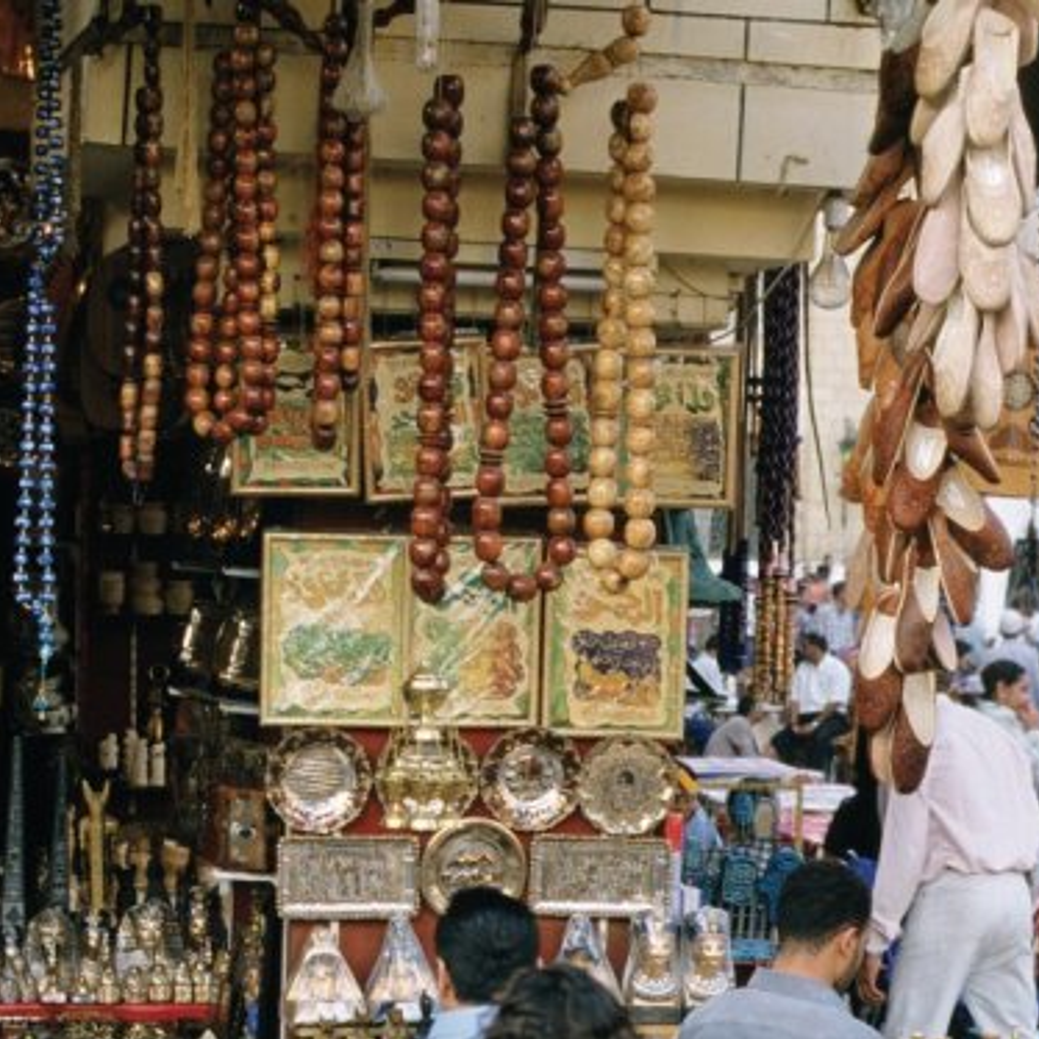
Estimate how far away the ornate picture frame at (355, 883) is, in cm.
754.7
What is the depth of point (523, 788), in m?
7.641
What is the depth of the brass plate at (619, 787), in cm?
768.4
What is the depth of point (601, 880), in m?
7.727
